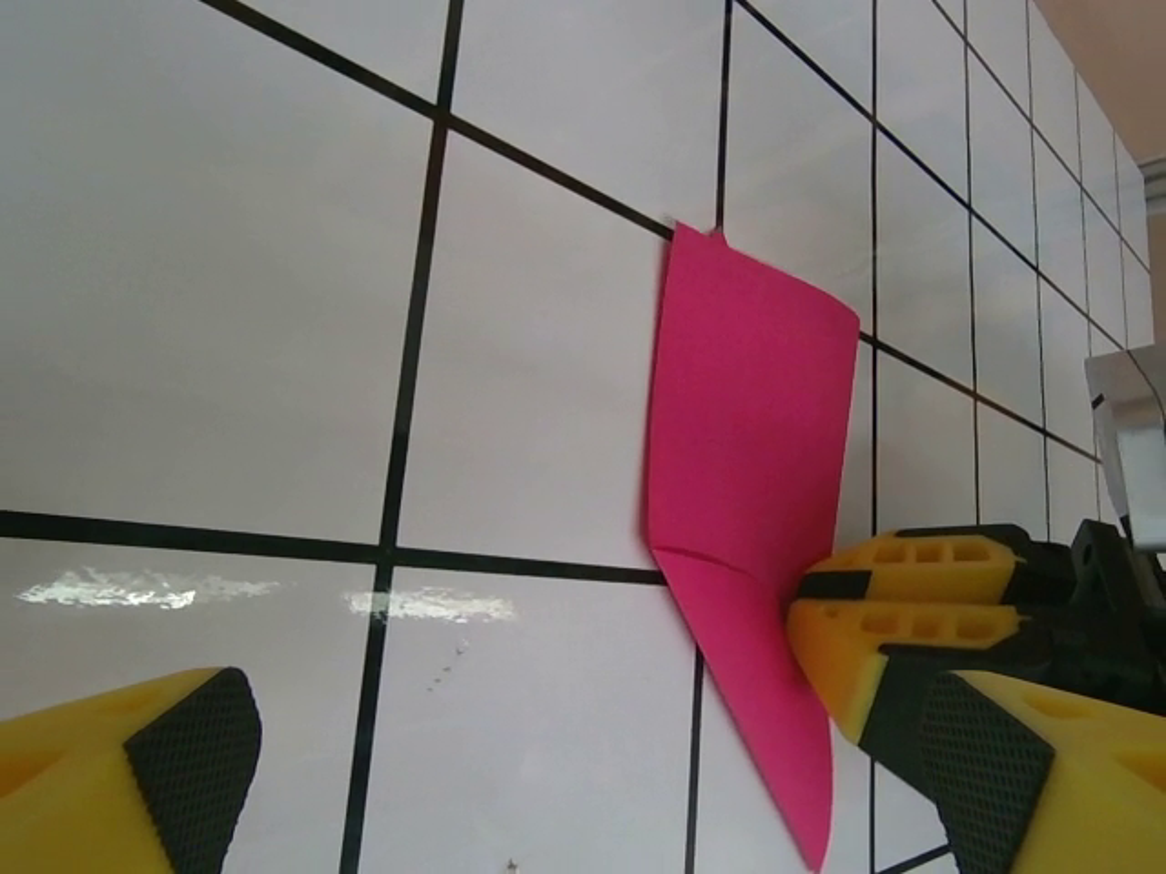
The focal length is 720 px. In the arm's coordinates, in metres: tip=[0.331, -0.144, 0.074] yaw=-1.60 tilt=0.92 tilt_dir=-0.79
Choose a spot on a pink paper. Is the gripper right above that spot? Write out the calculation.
Pink paper: at (755, 346)
Spot straight below the gripper: (365, 651)
Offset right in the picture ≈ 0.128 m
Offset up in the picture ≈ 0.086 m
Picture right, in the arm's axes = (cos(yaw), sin(yaw)) = (cos(-1.60), sin(-1.60)) = (-0.029, -1.000)
Picture up, in the arm's axes = (-sin(yaw), cos(yaw)) = (1.000, -0.029)
Move = offset right * picture right + offset up * picture up = 0.128 * (-0.029, -1.000) + 0.086 * (1.000, -0.029) = (0.082, -0.130) m
Target = tip + move = (0.331, -0.144) + (0.082, -0.130) = (0.413, -0.274) m
Length of the move = sqrt(0.082^2 + (-0.130)^2) = 0.154 m
Lined up (within 0.02 m)? 0.154 >= 0.02, so no
